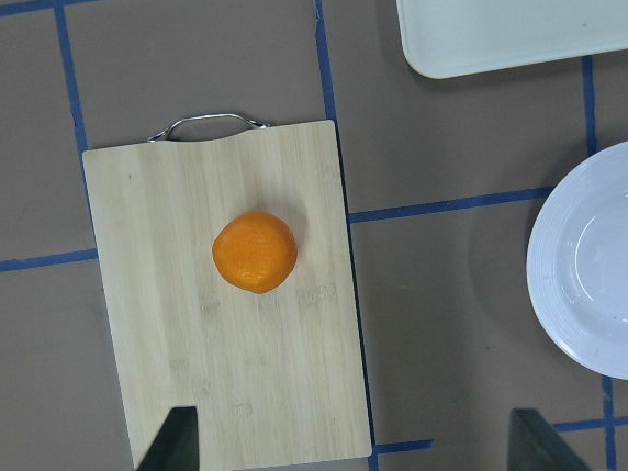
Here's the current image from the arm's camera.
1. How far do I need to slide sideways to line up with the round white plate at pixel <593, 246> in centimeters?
26.0cm to the right
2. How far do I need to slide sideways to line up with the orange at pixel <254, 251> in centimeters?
5.9cm to the left
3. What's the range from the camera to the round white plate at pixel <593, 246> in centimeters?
48.6cm
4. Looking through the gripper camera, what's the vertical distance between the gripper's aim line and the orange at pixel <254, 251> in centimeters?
2.1cm up
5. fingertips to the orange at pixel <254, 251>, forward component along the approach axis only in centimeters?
27.3cm
